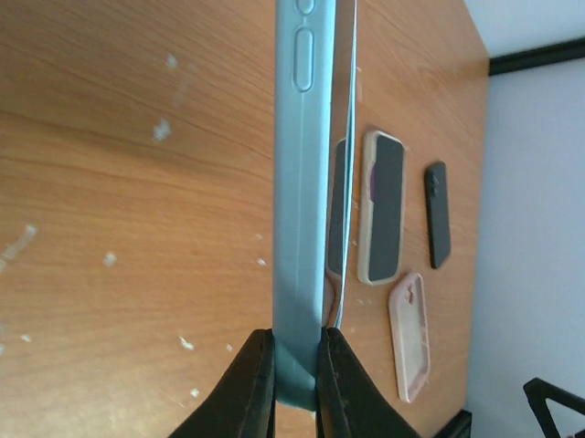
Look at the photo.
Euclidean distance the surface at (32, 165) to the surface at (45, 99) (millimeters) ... 28
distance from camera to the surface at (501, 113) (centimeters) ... 74.4
